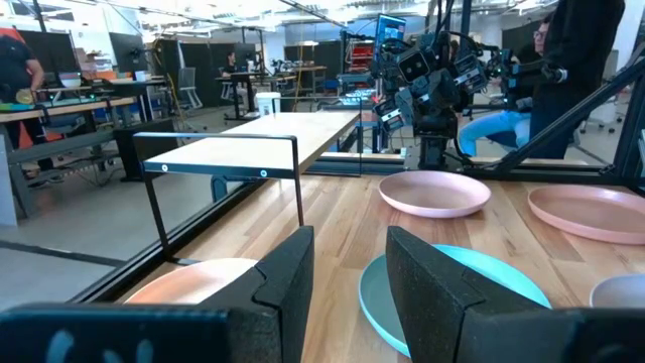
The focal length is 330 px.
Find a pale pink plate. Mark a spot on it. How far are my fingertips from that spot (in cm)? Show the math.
Where the fingertips would meet: at (355, 241), depth ≈ 11.0 cm
Pale pink plate: at (433, 195), depth ≈ 63.2 cm
Ahead = object depth − fingertip depth = 63.2 − 11.0 = 52.2 cm
Right of the fingertips ≈ 20.1 cm
Down from the fingertips ≈ 0.2 cm
Straight-line distance = √(ahead² + right² + down²) = √(52.2² + 20.1² + 0.2²) = 55.9 cm
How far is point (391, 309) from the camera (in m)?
0.34
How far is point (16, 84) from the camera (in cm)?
276.7
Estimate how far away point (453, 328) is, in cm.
6.4
